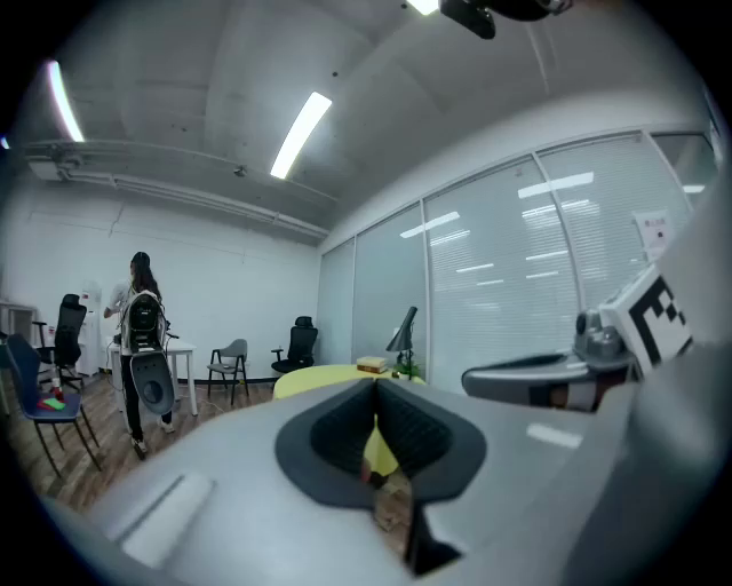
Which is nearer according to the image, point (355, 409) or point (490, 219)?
point (355, 409)

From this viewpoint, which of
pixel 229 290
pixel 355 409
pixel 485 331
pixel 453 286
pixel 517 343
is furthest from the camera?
pixel 229 290

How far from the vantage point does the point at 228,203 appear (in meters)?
1.99

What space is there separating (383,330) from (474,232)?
126.0 centimetres

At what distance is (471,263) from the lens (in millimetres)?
1205

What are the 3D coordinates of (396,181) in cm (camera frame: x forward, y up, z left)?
(198.9, 141.7, -35.1)

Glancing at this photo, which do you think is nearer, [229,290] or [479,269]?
[479,269]

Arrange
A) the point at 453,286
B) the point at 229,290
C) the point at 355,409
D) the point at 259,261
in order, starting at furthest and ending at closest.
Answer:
the point at 259,261 → the point at 229,290 → the point at 453,286 → the point at 355,409

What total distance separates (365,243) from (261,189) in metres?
2.27

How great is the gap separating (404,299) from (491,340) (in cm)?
85.8

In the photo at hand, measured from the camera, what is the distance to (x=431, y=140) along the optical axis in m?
1.61

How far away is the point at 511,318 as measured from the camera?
3.029 ft

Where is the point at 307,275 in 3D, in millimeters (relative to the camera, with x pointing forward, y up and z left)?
(3305, 316, 1232)

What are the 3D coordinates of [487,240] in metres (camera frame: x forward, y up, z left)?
(1.121, 0.378, -0.894)

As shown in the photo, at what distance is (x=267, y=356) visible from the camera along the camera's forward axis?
102.47 inches

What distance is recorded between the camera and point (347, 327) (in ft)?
7.67

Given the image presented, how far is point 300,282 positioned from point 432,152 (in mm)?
2968

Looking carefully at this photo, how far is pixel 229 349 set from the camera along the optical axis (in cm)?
203.2

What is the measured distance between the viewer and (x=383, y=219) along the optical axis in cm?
203.9

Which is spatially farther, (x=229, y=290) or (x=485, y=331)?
(x=229, y=290)

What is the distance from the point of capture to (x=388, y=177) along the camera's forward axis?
212.0 cm

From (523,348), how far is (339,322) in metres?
2.20

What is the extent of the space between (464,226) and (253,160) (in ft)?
10.80
